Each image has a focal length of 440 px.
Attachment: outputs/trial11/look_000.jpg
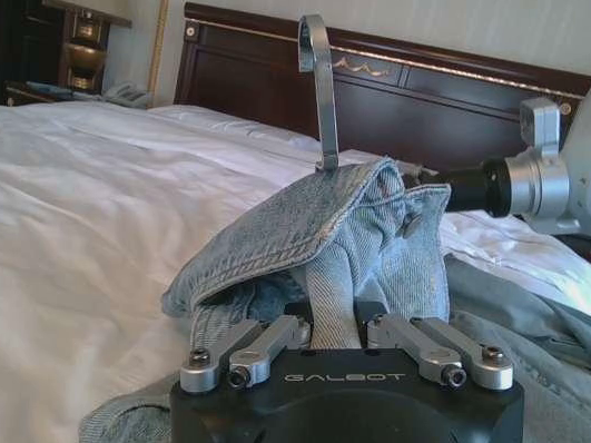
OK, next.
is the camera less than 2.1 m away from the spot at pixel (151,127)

yep

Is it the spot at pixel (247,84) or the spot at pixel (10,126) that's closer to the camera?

the spot at pixel (10,126)

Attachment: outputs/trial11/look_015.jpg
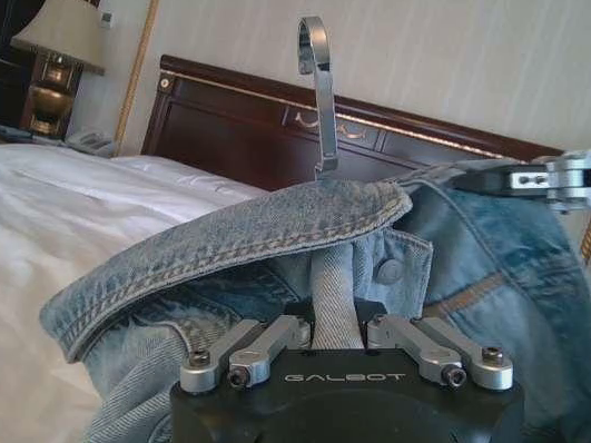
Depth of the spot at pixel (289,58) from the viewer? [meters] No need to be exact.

2.1 m

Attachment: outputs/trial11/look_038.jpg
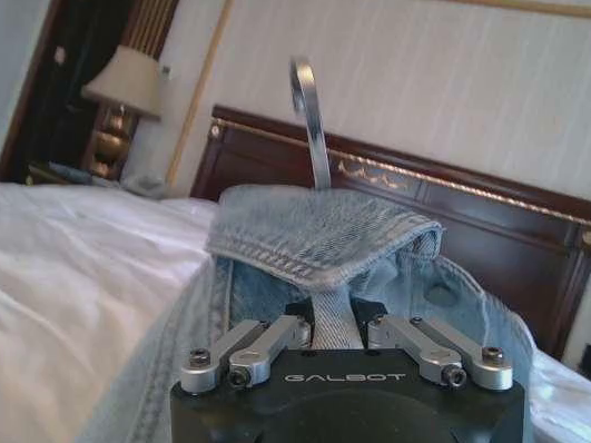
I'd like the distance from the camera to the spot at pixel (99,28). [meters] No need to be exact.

3.3 m

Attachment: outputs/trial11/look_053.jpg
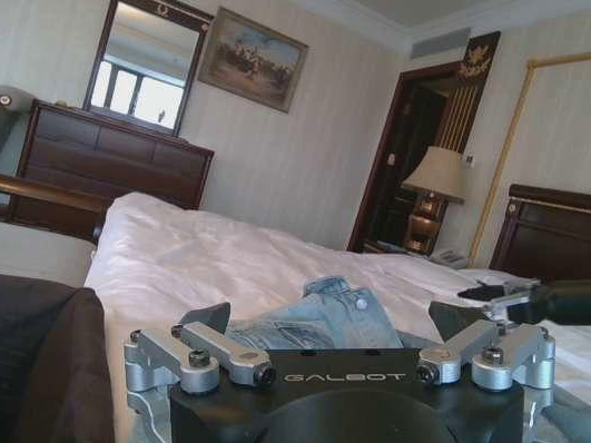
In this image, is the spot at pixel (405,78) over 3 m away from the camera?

yep

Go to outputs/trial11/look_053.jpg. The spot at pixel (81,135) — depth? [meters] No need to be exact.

2.9 m

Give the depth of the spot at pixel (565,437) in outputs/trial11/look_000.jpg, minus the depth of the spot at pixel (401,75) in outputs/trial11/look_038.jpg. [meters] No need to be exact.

-1.7 m

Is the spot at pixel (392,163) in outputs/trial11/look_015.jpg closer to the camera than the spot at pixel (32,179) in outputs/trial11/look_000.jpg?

nope

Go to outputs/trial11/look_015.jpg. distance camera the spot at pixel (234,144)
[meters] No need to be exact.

2.2 m

